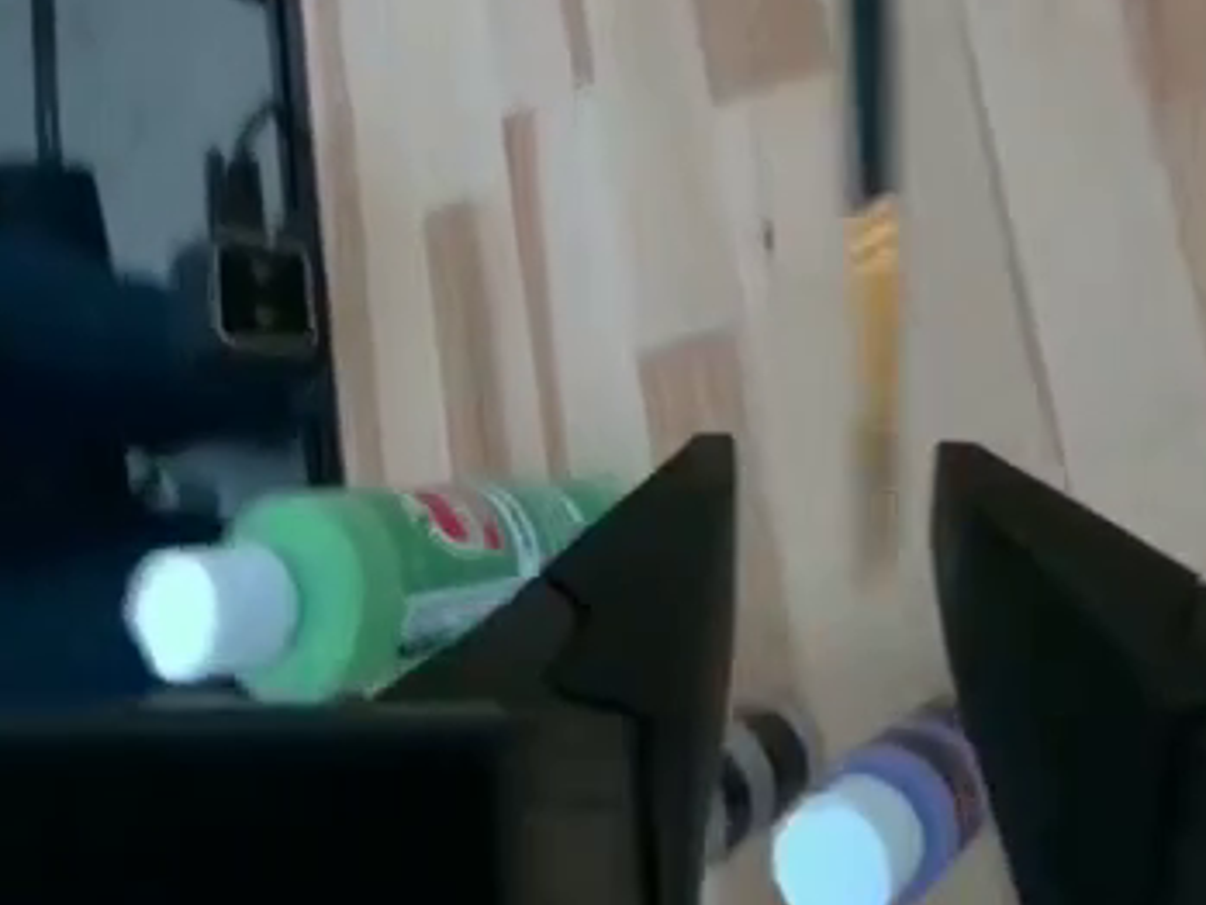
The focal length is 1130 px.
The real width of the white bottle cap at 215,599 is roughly 1.3 inches.
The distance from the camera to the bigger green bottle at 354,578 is 10.1 inches.
